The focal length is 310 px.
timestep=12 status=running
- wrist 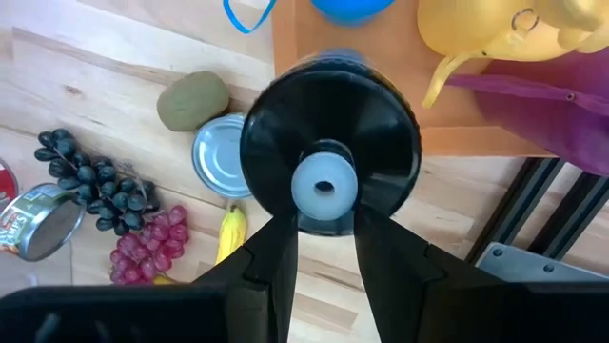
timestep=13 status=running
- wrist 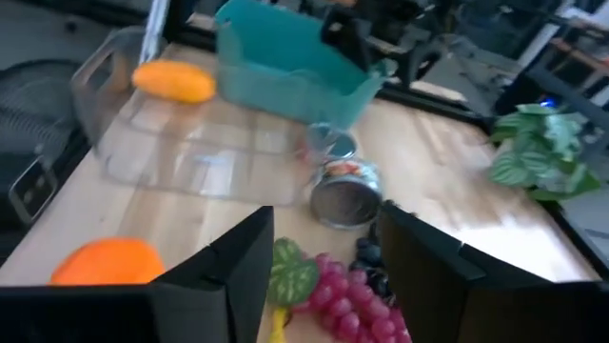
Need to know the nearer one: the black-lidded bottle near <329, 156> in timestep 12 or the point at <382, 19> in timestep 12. the black-lidded bottle near <329, 156> in timestep 12
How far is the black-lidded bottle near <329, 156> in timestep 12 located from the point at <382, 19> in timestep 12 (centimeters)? 23.5 centimetres
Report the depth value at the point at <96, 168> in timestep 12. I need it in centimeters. 35.6 centimetres
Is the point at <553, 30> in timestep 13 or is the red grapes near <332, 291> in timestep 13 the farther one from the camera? the point at <553, 30> in timestep 13
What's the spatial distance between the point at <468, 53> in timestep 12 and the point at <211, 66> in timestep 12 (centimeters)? 23.3 centimetres
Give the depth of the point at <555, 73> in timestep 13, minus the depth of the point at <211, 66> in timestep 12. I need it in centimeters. 288.6 centimetres
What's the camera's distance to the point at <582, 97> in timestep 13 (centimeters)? 289.8 centimetres
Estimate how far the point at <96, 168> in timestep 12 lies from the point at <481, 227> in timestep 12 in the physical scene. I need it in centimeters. 44.2 centimetres
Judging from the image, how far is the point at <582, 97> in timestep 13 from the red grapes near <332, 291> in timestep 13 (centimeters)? 379.4 centimetres
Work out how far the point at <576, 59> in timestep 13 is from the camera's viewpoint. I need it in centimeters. 300.4 centimetres
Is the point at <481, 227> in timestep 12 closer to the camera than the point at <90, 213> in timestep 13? no
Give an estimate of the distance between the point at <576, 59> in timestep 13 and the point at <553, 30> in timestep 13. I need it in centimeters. 58.7 centimetres
